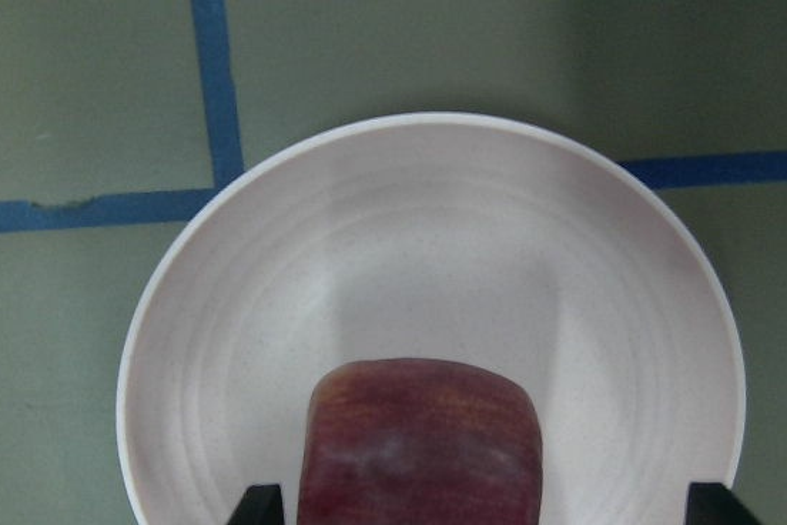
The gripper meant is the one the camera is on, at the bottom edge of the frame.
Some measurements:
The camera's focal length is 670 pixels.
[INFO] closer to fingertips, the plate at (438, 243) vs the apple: The apple.
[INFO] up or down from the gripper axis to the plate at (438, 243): Up.
